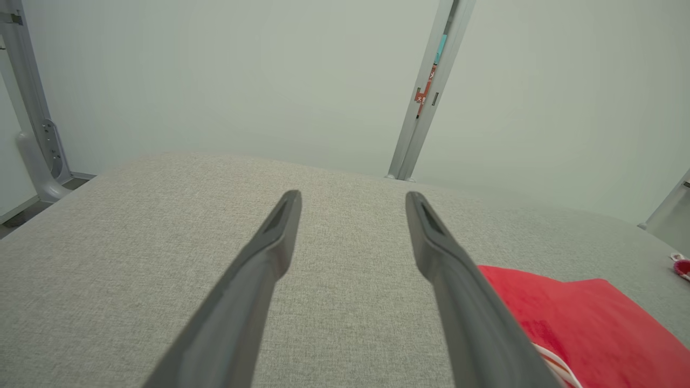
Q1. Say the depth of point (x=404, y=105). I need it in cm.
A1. 71.0 cm

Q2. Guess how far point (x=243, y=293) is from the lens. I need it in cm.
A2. 6.3 cm

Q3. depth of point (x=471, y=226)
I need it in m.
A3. 0.377 m

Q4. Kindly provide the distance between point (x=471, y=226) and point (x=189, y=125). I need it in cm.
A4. 73.6 cm

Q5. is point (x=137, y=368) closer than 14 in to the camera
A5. Yep

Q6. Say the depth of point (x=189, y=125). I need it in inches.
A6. 28.3 in

